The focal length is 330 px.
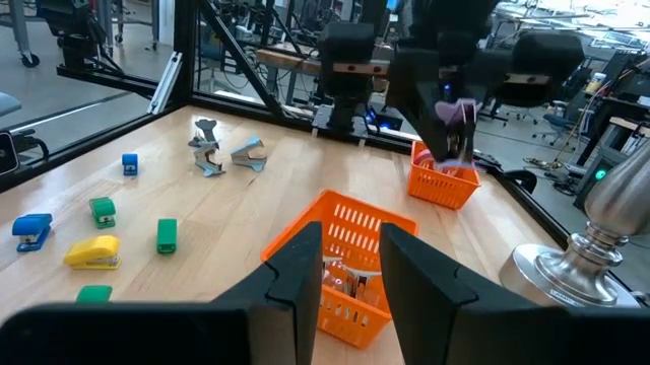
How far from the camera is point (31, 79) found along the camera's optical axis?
102.70 inches

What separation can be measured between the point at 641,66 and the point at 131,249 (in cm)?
416.4

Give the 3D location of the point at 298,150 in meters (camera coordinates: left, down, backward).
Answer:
(0.048, -0.060, -0.628)

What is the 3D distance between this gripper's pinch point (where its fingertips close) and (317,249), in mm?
29

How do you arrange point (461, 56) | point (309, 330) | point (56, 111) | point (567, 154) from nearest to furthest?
point (309, 330), point (461, 56), point (56, 111), point (567, 154)

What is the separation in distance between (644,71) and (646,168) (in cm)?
381.4

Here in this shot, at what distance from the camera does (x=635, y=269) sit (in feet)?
7.638

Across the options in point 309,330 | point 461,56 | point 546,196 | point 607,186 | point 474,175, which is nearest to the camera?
point 309,330

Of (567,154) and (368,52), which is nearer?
(368,52)

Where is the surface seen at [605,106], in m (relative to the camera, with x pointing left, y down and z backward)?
(-2.898, -0.772, -3.332)

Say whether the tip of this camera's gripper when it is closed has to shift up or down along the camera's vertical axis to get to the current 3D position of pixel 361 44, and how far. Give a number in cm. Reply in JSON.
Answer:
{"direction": "up", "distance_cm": 11.8}

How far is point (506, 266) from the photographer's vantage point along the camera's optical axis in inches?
15.34

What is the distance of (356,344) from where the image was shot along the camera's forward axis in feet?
0.860

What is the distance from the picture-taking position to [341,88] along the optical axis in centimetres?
26.8

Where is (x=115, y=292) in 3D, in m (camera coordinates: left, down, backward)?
(0.168, 0.089, -0.263)

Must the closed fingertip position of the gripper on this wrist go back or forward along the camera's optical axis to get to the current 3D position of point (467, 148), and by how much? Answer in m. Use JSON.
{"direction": "forward", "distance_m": 0.111}

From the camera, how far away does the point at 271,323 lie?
0.143ft

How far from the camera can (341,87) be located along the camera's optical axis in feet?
0.878

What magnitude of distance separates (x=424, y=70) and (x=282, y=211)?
0.255m

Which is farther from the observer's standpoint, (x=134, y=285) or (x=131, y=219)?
(x=131, y=219)

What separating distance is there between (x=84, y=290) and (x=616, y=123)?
4.399 metres

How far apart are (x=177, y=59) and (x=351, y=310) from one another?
0.647 m

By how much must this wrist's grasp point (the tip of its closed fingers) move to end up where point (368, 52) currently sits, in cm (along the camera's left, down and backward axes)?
(-2.2, -11.4, -13.1)

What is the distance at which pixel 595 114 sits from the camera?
342.8 cm

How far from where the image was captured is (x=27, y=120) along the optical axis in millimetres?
2004

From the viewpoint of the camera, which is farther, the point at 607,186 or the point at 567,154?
the point at 567,154

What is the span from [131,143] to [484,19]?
1.638 feet
